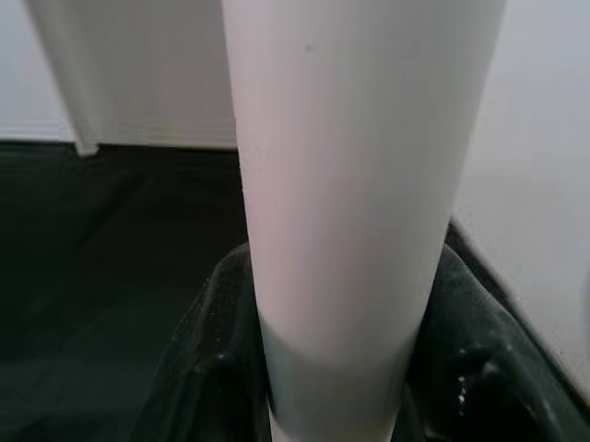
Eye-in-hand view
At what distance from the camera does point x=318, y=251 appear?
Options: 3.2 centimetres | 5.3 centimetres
5.3 centimetres
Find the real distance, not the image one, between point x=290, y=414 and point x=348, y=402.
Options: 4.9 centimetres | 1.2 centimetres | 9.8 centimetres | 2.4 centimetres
1.2 centimetres
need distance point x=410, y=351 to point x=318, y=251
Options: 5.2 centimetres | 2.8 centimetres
2.8 centimetres
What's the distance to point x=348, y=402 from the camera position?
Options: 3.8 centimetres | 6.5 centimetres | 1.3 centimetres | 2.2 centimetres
6.5 centimetres
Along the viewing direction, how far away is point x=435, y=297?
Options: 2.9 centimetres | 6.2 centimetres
6.2 centimetres
